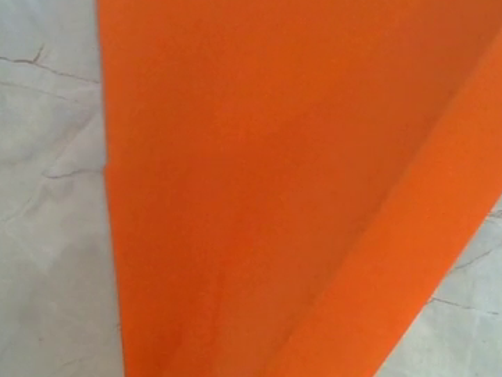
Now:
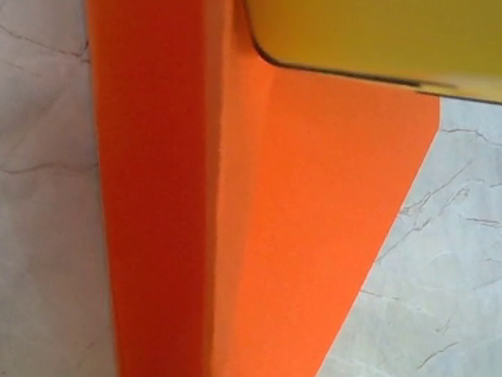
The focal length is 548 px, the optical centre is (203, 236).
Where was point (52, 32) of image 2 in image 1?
[88, 68]
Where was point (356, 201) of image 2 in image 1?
[424, 201]
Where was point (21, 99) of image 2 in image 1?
[62, 121]
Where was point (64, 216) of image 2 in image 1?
[96, 213]
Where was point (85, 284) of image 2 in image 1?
[113, 271]
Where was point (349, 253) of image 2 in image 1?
[418, 258]
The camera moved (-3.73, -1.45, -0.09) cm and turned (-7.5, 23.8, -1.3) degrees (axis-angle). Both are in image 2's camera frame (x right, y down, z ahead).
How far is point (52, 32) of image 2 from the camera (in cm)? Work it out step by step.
Same point in image 1: (88, 68)
Lens distortion: small
Corrected for the turn = (88, 68) rotated by (7.5, -23.8, 1.3) degrees = (-201, -67)
Disparity in x = -201 - 52 = -253 px
Pixels from centre = -201 - 203 = -404 px
Depth = (focal length × move right - pixels from centre × move ahead) / disparity = (548 × (-3.73) - (-404) × (-0.09)) / (-253) = (-2044.04 - 36.36) / (-253) = -2080.4 / (-253) = 8.2 cm
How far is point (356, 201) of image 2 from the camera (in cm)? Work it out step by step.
Same point in image 1: (424, 201)
Lens distortion: small
Corrected for the turn = (424, 201) rotated by (7.5, -23.8, 1.3) degrees = (188, 134)
Disparity in x = 188 - 356 = -168 px
Pixels from centre = 188 - 203 = -15 px
Depth = (focal length × move right - pixels from centre × move ahead) / disparity = (548 × (-3.73) - (-15) × (-0.09)) / (-168) = (-2044.04 - 1.35) / (-168) = -2045.39 / (-168) = 12.2 cm
